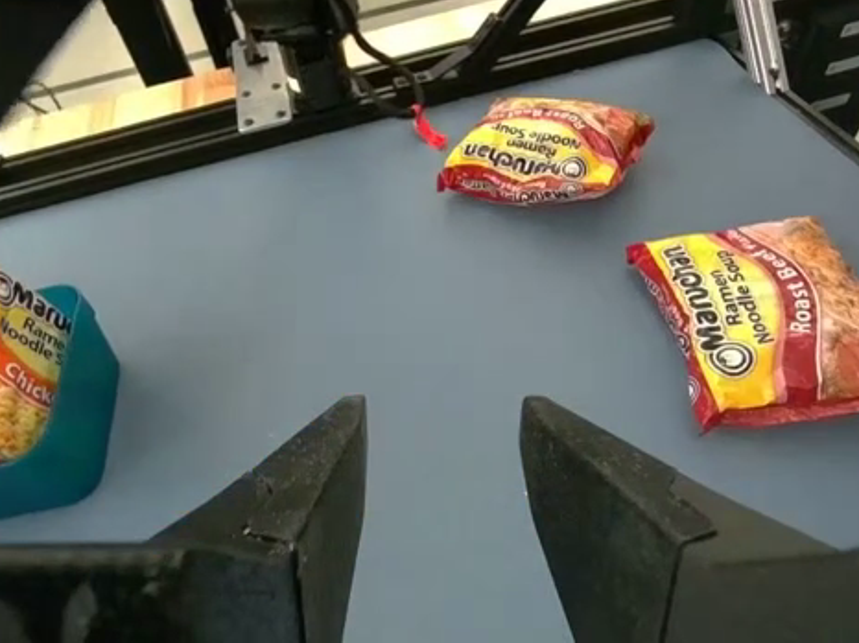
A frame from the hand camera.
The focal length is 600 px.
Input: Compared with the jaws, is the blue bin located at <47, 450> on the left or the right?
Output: left
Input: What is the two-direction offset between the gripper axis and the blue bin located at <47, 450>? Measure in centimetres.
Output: 18.9 to the left; 11.5 down
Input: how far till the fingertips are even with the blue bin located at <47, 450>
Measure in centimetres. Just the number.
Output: 16.9
